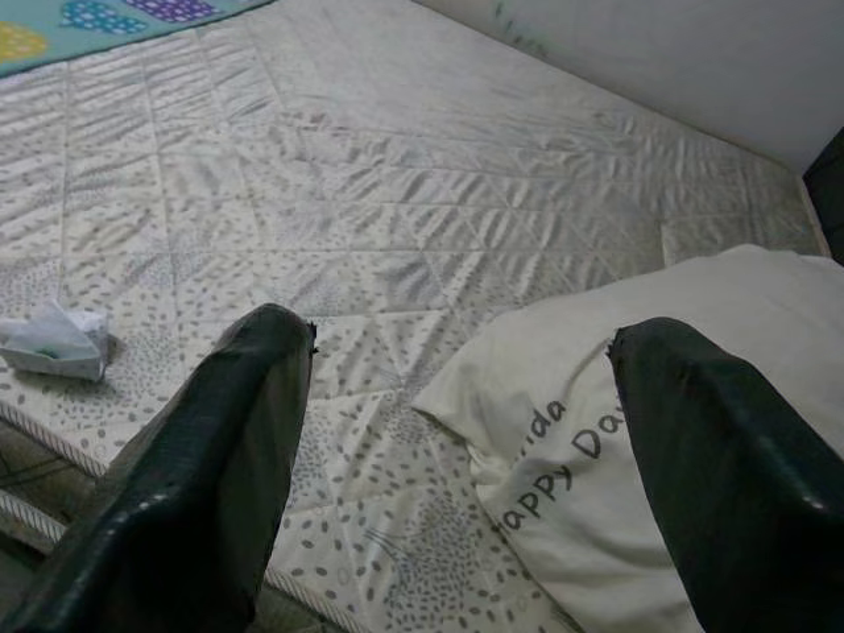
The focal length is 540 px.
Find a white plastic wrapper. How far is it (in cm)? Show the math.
Pixel: (62, 343)
Edges: (48, 374), (58, 305)
Size in pixels = √((58 − 48)² + (374 − 305)²) = 70 px
True size ≈ 5.7 cm
Depth = focal length × true size ÷ size in pixels = 540 × 5.7 ÷ 70 = 44.0 cm
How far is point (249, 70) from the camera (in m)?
0.905
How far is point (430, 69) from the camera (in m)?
1.119
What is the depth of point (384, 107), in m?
0.939
